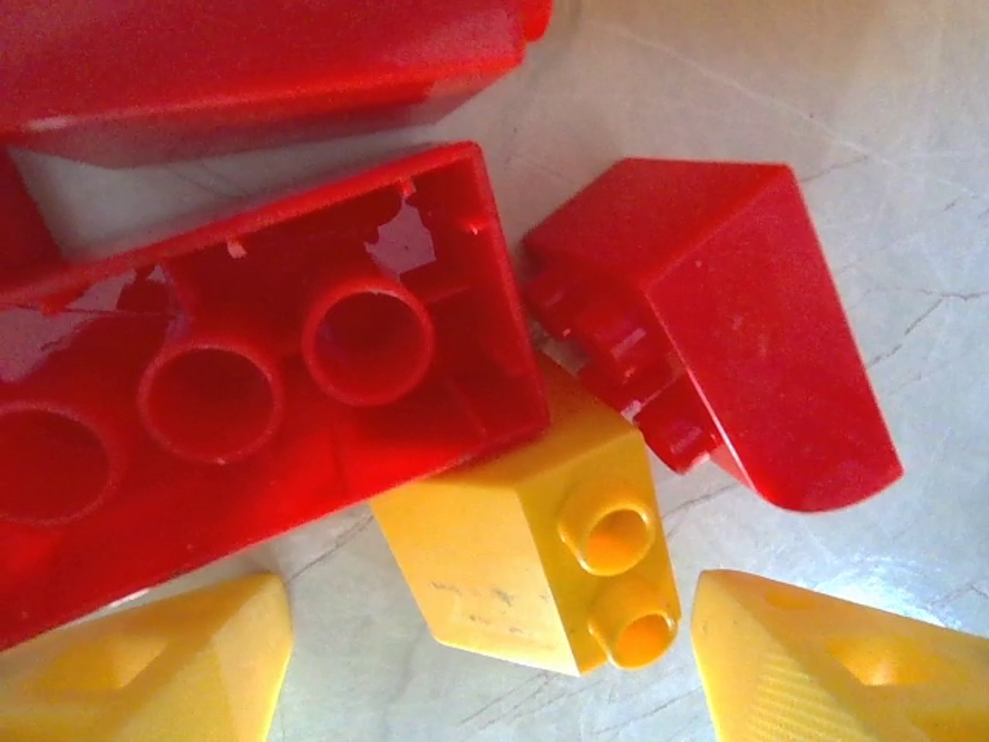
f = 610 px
gripper to the red sloped lego at [727, 325]: go left or go right?
(A) left (B) right
(B)
Horizontal alignment with the upturned red lego at [278, 371] requires moving which way, left or right?
(A) right (B) left
(B)
Are my finger tips less than 1.7cm off from the yellow lego at [533, 549]?
(A) No (B) Yes
(A)
